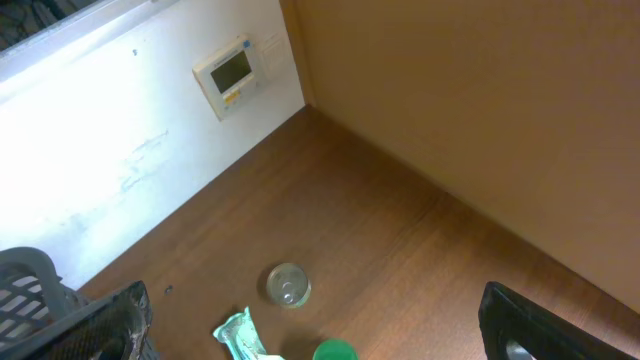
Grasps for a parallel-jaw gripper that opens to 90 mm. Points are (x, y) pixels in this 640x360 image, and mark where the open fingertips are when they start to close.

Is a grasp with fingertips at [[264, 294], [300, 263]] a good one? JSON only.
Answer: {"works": true}

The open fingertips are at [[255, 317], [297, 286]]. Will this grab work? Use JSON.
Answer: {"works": false, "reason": "finger_hits_object"}

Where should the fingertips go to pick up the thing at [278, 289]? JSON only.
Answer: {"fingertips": [[270, 304], [309, 272]]}

